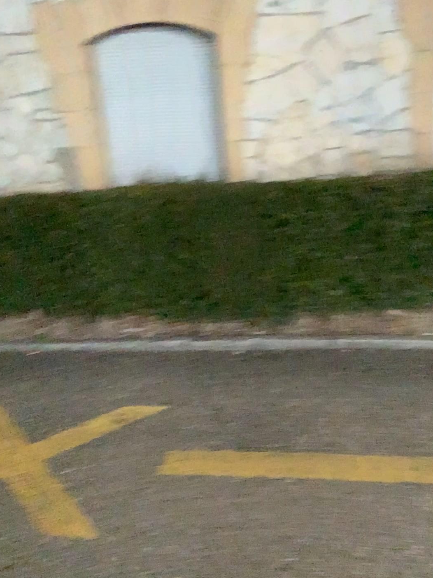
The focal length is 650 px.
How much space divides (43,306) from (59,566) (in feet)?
6.03

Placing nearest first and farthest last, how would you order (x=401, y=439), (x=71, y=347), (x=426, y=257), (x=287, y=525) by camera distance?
(x=287, y=525)
(x=401, y=439)
(x=426, y=257)
(x=71, y=347)

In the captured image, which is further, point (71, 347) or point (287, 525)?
point (71, 347)

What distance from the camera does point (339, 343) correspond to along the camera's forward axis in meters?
3.28

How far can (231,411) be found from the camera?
2.79 meters

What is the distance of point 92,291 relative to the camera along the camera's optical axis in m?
3.53

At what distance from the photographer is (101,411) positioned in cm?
292

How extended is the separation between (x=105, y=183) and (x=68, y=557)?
2.18m

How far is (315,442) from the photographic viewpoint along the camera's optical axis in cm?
252

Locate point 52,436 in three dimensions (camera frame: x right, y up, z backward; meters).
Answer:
(-0.68, -0.61, -2.77)

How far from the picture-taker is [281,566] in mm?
1965

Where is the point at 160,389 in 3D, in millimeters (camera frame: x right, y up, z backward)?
(-257, -466, -3041)

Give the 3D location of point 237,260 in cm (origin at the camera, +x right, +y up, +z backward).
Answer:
(11, 15, -333)

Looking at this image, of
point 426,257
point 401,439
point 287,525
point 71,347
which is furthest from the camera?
point 71,347

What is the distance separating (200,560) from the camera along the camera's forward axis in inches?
79.9

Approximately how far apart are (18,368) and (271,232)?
1475 mm

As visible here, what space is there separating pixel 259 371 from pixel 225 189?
91cm

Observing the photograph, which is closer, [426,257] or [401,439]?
[401,439]

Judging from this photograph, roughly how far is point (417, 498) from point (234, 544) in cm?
63

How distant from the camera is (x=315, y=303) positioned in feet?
10.9

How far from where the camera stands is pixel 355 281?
128 inches

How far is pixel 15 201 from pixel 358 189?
1787 millimetres
